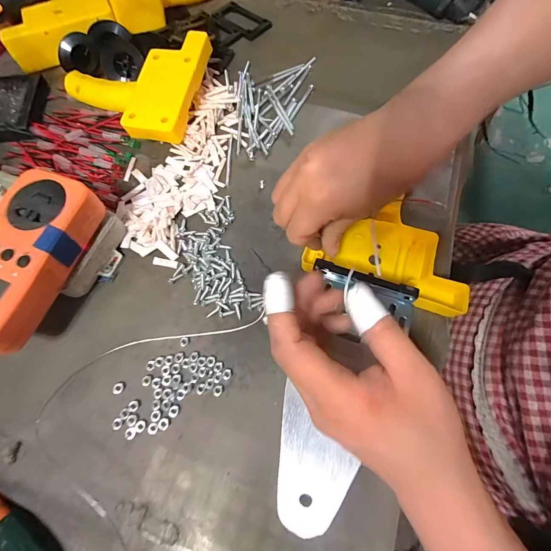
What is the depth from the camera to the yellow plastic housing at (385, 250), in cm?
26.9
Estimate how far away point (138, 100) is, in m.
0.323
